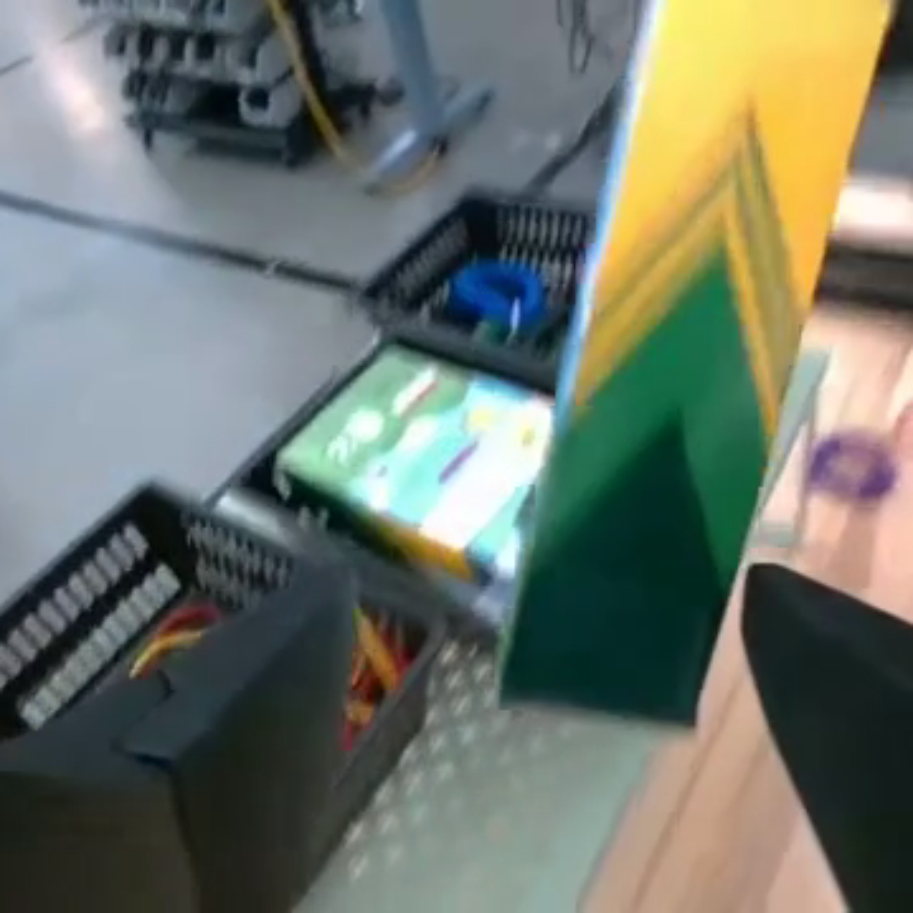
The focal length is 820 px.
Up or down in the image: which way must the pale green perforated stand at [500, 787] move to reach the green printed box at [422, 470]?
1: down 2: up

2

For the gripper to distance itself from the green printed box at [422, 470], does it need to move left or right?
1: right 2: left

1

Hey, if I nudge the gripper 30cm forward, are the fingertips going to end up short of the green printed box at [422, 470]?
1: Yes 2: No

2

